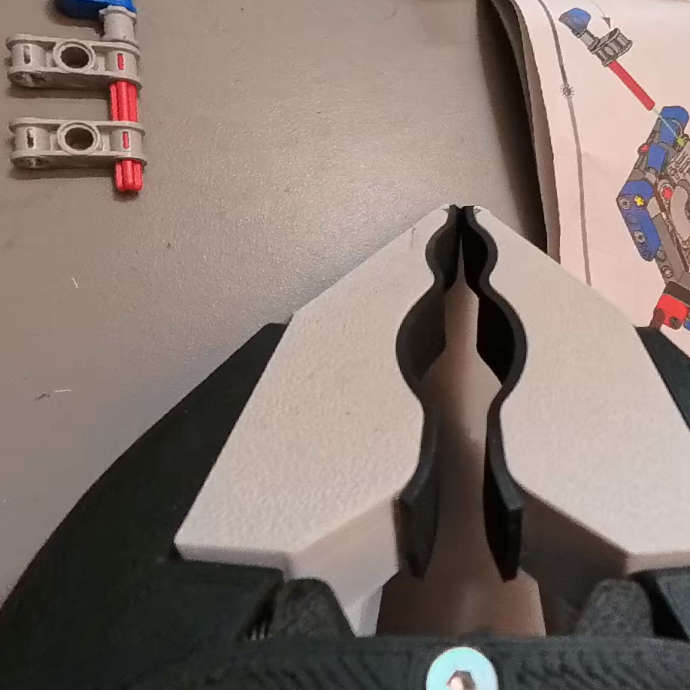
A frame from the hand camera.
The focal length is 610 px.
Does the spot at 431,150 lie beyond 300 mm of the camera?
No

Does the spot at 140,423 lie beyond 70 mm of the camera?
Yes

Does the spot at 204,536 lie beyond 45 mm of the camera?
Yes

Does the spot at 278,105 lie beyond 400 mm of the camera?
No

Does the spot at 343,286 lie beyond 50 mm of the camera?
Yes

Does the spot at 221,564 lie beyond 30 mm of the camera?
Yes

